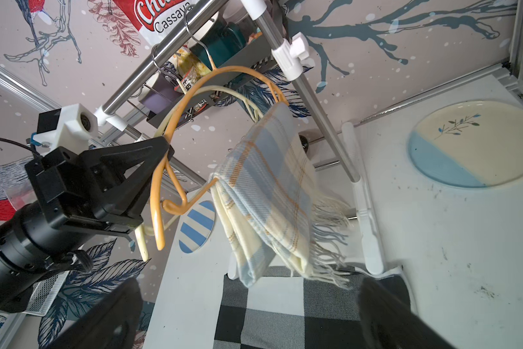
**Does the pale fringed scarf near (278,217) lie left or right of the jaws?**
right

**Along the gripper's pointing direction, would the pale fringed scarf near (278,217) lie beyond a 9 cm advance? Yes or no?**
Yes

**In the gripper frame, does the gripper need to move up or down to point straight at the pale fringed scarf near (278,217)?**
Down

